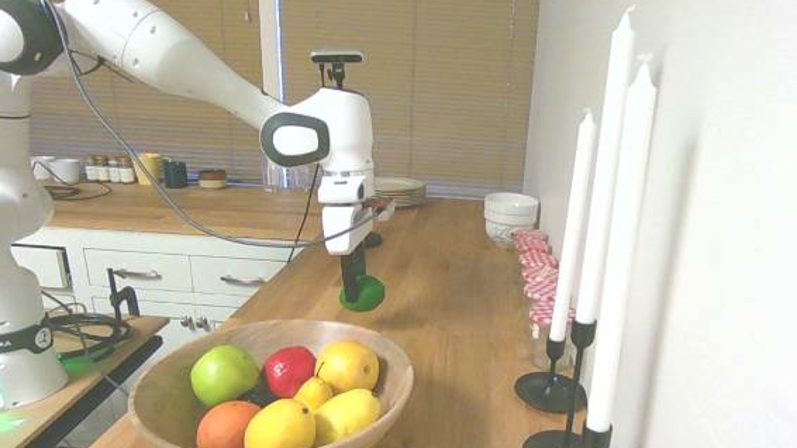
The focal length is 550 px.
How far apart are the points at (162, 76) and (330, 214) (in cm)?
32.1
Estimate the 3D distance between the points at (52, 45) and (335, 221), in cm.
45.8
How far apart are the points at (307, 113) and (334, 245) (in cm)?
21.0
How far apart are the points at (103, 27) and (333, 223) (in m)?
0.422
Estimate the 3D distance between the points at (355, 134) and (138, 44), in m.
0.330
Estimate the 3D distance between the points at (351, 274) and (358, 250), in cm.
6.9
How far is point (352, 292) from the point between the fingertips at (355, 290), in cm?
3.5
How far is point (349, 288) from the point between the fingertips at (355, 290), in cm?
3.9
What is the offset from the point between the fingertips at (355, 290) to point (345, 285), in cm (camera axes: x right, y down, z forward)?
-1.1, -1.2, -4.0
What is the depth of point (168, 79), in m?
0.832
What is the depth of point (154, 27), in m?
0.798
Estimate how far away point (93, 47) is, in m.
0.809
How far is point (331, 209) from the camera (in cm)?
85.1
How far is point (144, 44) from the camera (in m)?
0.796
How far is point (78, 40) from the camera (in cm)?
80.0
